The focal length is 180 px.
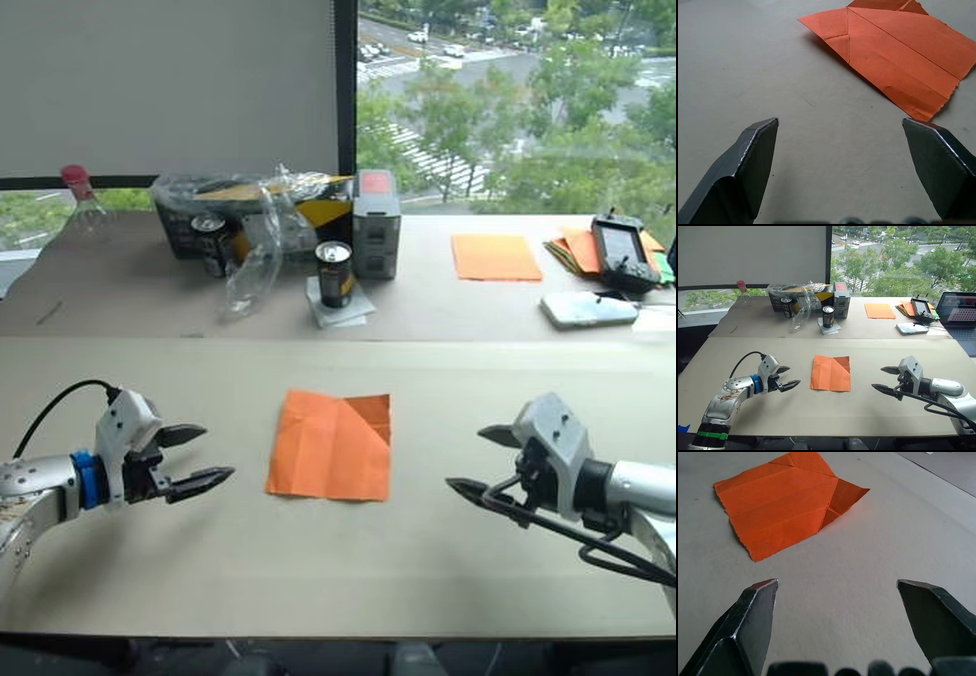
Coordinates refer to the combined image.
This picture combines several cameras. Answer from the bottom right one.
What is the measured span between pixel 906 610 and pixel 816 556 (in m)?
0.102

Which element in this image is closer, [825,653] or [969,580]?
[825,653]

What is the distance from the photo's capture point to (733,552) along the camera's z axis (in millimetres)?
177

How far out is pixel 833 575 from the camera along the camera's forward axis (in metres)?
0.168

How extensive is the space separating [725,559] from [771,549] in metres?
0.044

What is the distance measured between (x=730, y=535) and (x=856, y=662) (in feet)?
0.551

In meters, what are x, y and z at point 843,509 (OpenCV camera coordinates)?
(0.018, -0.061, 0.209)

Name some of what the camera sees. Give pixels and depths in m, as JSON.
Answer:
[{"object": "sheet", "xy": [785, 498], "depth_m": 0.215}]

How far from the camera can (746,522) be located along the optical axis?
0.197 meters

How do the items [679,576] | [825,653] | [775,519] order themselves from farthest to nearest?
1. [775,519]
2. [679,576]
3. [825,653]

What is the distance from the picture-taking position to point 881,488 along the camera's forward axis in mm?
232

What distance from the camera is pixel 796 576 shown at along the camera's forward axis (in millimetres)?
165

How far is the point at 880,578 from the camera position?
0.170 m

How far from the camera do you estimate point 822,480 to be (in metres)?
0.233

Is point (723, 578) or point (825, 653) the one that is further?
point (723, 578)

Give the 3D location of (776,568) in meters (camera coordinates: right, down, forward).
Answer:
(-0.047, 0.005, 0.168)

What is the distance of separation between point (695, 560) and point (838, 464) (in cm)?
21.1

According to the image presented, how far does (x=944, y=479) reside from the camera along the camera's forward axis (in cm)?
24.6
